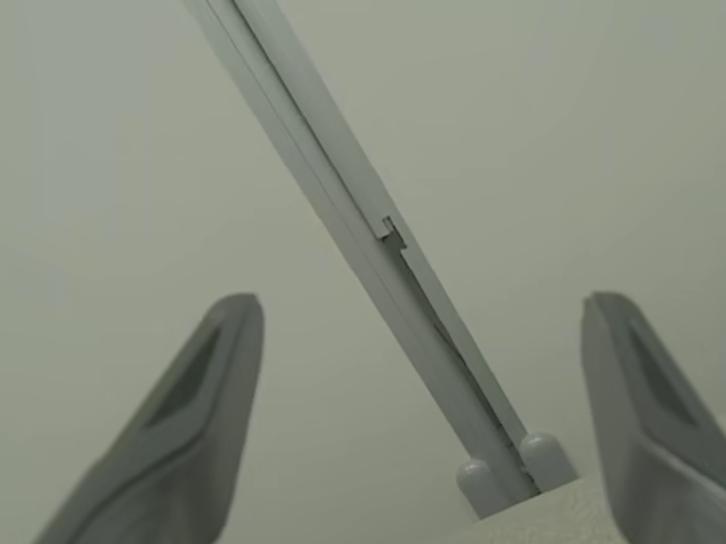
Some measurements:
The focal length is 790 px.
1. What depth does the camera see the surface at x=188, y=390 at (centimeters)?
about 9.0 centimetres
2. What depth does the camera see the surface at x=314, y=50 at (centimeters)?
about 68.4 centimetres
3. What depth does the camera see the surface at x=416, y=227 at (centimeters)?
about 72.2 centimetres
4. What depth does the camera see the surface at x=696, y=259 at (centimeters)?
about 69.3 centimetres
